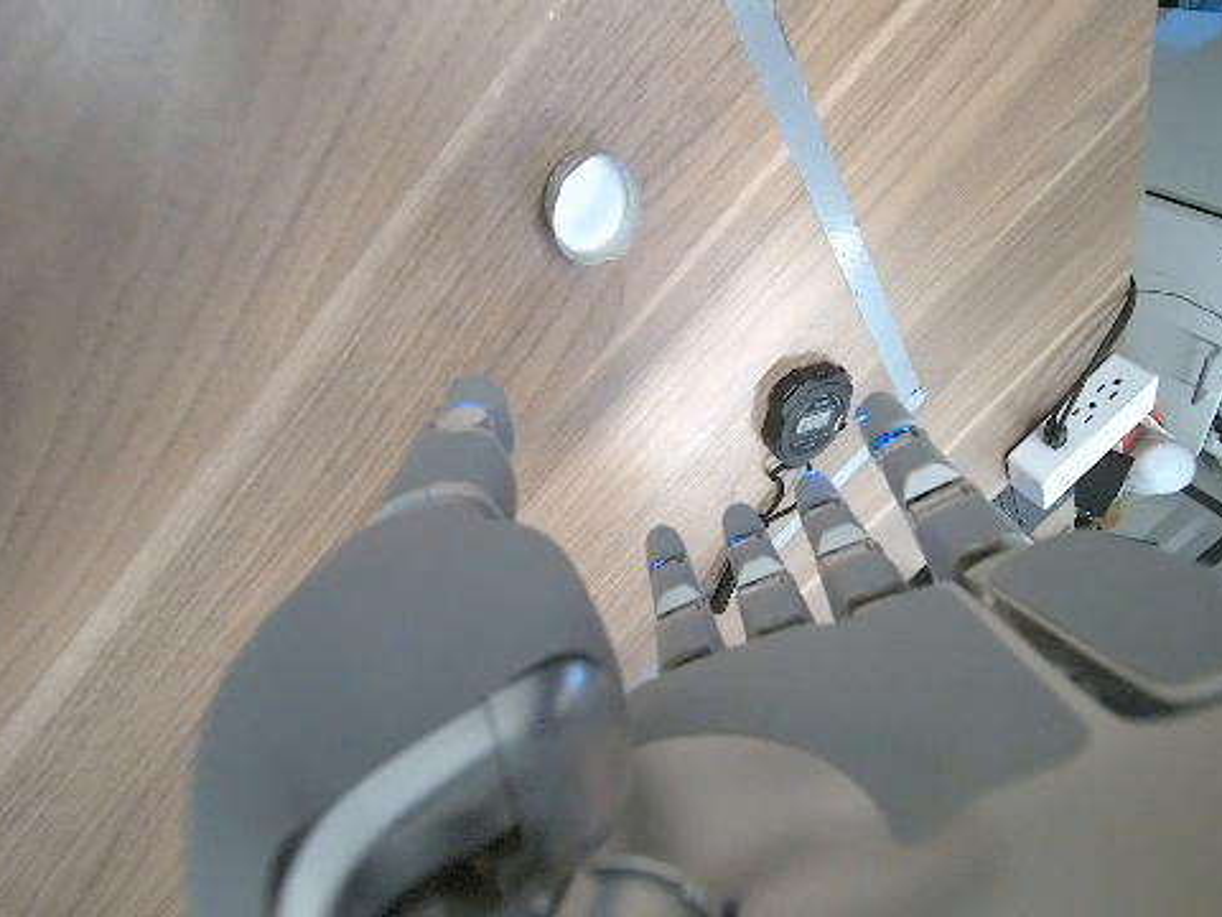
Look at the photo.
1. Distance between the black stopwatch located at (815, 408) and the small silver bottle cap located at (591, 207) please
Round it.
That's roughly 19 cm.
